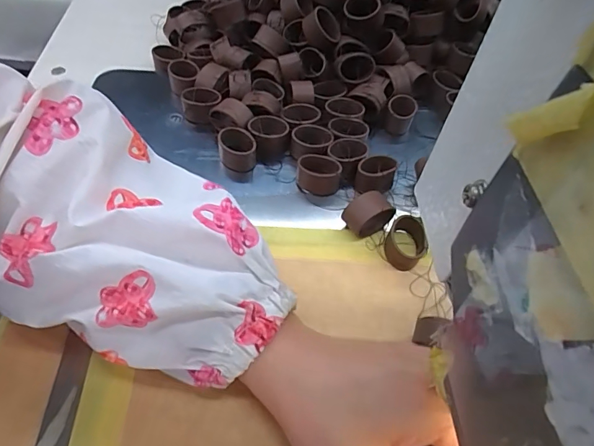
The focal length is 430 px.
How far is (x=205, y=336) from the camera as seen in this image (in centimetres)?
18.5

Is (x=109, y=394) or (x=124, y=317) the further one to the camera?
(x=109, y=394)

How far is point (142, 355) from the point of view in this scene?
197 mm

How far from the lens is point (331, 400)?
17.8cm

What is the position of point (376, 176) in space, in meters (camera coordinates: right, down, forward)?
(0.057, -0.033, 0.309)

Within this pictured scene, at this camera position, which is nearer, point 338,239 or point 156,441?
point 156,441

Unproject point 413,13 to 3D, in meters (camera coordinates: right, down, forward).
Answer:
(0.108, -0.193, 0.397)

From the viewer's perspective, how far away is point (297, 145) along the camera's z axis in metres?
0.32

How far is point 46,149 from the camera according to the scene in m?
0.21

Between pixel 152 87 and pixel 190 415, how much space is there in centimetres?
28.4

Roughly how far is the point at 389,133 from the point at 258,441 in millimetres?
256

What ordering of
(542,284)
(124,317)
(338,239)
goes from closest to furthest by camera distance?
(542,284) → (124,317) → (338,239)

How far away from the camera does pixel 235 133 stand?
12.70 inches

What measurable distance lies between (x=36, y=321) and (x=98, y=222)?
57 millimetres

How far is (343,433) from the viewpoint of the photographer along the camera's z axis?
178 mm

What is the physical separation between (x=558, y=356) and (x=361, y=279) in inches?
8.03

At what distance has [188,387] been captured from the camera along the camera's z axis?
22.6 cm

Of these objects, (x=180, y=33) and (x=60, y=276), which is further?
(x=180, y=33)

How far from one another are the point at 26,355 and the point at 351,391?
17.2 centimetres

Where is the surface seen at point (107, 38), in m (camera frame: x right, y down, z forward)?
(-0.222, -0.215, 0.504)

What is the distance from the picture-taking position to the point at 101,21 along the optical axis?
510 millimetres

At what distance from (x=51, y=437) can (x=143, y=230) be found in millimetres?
111

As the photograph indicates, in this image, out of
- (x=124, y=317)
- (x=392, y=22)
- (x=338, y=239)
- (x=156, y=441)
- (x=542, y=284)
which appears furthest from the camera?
(x=392, y=22)
